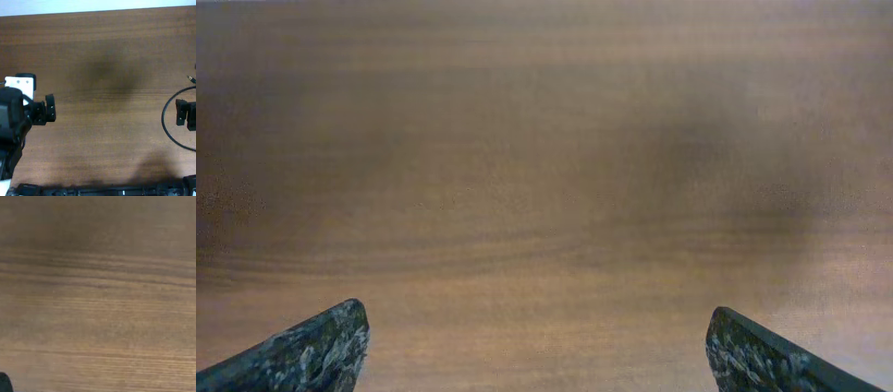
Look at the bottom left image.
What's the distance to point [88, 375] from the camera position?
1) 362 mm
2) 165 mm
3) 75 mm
1) 362 mm
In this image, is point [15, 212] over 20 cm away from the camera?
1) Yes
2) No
1) Yes
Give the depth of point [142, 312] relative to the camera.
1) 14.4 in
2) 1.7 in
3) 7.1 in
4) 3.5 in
1) 14.4 in
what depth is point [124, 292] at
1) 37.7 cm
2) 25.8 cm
1) 37.7 cm
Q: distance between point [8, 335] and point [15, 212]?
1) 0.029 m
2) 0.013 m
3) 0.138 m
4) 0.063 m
3) 0.138 m
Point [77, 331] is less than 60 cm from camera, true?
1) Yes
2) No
1) Yes
